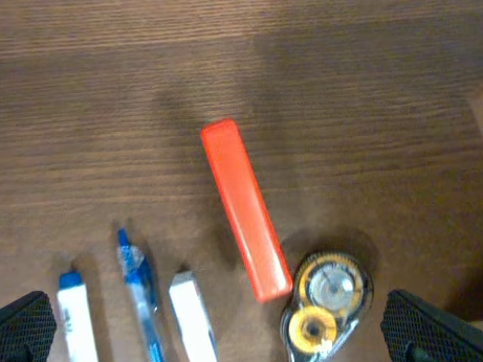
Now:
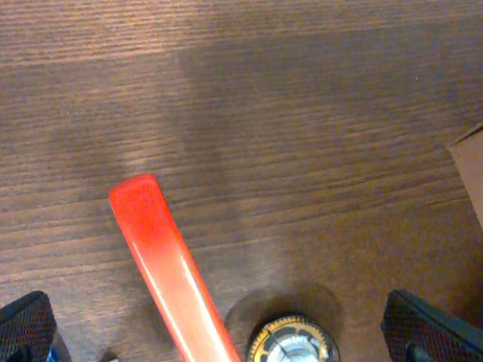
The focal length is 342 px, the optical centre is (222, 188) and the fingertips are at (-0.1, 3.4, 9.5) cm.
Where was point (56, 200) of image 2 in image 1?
[153, 144]
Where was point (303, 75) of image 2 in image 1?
[354, 56]
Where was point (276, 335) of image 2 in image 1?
[319, 266]
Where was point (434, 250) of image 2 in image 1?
[466, 211]
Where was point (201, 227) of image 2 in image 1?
[263, 174]
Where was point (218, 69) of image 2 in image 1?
[284, 49]
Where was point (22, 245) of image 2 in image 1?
[128, 176]
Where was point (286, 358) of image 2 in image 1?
[327, 283]
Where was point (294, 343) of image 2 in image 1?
[335, 273]
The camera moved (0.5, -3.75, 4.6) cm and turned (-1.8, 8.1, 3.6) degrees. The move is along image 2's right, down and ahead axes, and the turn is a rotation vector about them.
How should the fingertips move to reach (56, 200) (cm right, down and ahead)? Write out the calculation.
In image 1: (153, 144)
Lens distortion: small
With the camera's turn undone = (153, 144) rotated by (1.8, -8.1, -3.6) degrees = (97, 137)
Disparity in y = 137 − 200 = -63 px
Pixels from centre = 137 − 188 = -51 px
Depth = (focal length × move down − pixels from centre × move ahead) / disparity = (342 × (-3.75) − (-51) × 4.6) / (-63) = (-1282.5 − (-234.6)) / (-63) = -1047.9 / (-63) = 16.6 cm
Right of the camera = (x − centre x) × depth / focal length = (56 − 222) × 16.6 / 342 = -8.1 cm
Down from the camera = (y − centre y) × depth / focal length = (200 − 188) × 16.6 / 342 = 0.6 cm
From the fingertips = (right, down, depth) − fingertips = (-8.1, 0.6, 16.6) − (-0.1, 3.4, 9.5) = (-8.0, -2.8, 7.1) cm
Between the fingers? no
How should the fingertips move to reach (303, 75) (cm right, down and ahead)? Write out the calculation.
In image 1: (354, 56)
Lens distortion: small
With the camera's turn undone = (354, 56) rotated by (1.8, -8.1, -3.6) degrees = (294, 43)
Disparity in y = 43 − 75 = -32 px
Pixels from centre = 43 − 188 = -145 px
Depth = (focal length × move down − pixels from centre × move ahead) / disparity = (342 × (-3.75) − (-145) × 4.6) / (-32) = (-1282.5 − (-667)) / (-32) = -615.5 / (-32) = 19.2 cm
Right of the camera = (x − centre x) × depth / focal length = (303 − 222) × 19.2 / 342 = 4.5 cm
Down from the camera = (y − centre y) × depth / focal length = (75 − 188) × 19.2 / 342 = -6.3 cm
From the fingertips = (right, down, depth) − fingertips = (4.5, -6.3, 19.2) − (-0.1, 3.4, 9.5) = (4.6, -9.7, 9.7) cm
Between the fingers? no
